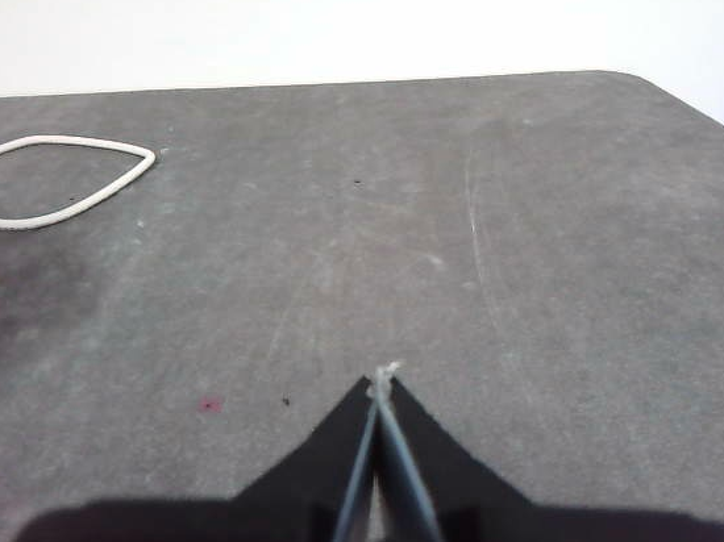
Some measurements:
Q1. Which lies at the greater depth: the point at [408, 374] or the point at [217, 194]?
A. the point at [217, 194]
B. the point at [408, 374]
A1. A.

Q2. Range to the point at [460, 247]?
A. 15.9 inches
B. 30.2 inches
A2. A.

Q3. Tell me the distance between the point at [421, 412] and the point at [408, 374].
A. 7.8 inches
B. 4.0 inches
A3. A.

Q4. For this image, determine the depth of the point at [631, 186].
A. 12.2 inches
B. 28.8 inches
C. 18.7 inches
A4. C.

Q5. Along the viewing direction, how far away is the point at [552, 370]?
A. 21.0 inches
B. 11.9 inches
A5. B.

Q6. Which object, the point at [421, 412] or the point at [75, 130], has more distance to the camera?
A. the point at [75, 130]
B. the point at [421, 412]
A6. A.

